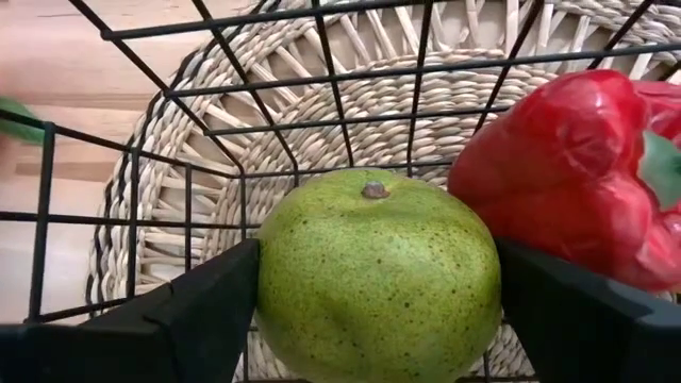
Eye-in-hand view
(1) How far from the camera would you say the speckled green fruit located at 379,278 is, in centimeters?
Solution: 8.0cm
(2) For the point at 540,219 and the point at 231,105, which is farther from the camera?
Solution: the point at 231,105
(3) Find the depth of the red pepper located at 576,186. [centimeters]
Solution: 8.6cm
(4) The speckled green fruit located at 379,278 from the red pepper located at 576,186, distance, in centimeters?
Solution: 5.5cm
